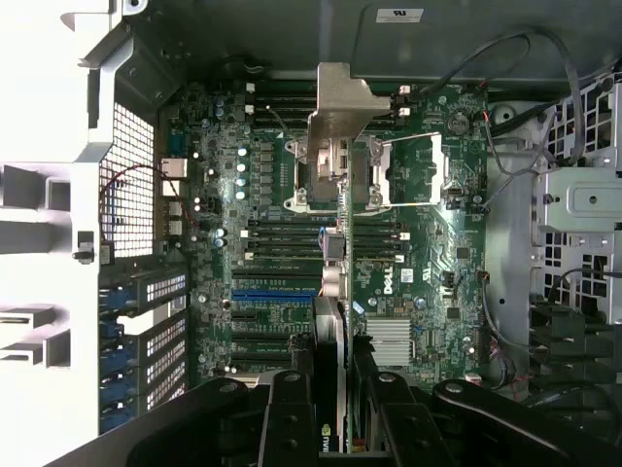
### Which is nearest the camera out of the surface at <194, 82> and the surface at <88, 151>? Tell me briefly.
The surface at <88, 151>, I think.

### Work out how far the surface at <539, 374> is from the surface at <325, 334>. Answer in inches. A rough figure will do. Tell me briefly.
Estimated: 10 inches.

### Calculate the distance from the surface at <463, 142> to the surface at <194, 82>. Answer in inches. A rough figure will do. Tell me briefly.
~10 inches

